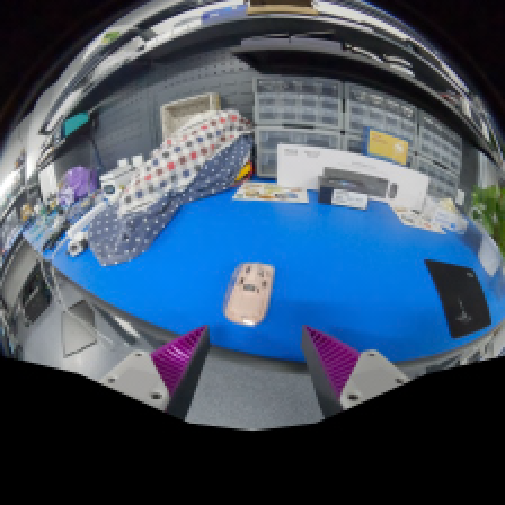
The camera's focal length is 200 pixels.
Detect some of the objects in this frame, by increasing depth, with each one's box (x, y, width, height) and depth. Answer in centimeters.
1. beige computer mouse: [223, 262, 52, 65], 25.5 cm
2. polka dot cloth: [88, 135, 164, 131], 38.8 cm
3. yellow box: [367, 129, 41, 36], 42.0 cm
4. wicker basket: [160, 92, 61, 48], 69.1 cm

